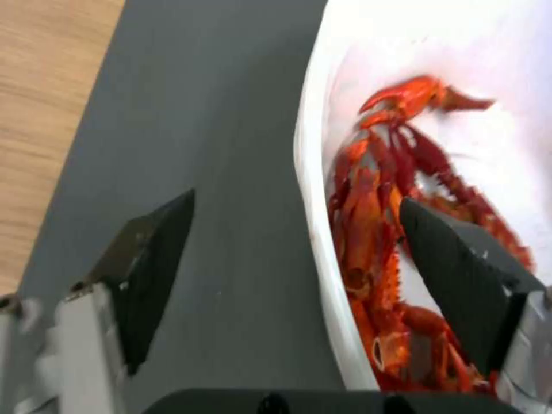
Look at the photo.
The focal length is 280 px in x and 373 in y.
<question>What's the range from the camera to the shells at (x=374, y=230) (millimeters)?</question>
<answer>The shells at (x=374, y=230) sits about 136 millimeters away.</answer>
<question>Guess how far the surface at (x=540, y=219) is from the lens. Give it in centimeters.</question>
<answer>Approximately 17.7 centimeters.</answer>
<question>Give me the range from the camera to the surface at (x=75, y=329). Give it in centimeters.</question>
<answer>Roughly 6.8 centimeters from the viewpoint.</answer>
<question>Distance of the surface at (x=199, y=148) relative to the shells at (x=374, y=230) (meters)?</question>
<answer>Straight line: 0.113 meters.</answer>
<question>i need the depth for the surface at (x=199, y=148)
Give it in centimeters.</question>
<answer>Somewhere near 18.1 centimeters.</answer>
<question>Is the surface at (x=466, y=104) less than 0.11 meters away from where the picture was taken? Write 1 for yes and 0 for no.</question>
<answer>0</answer>
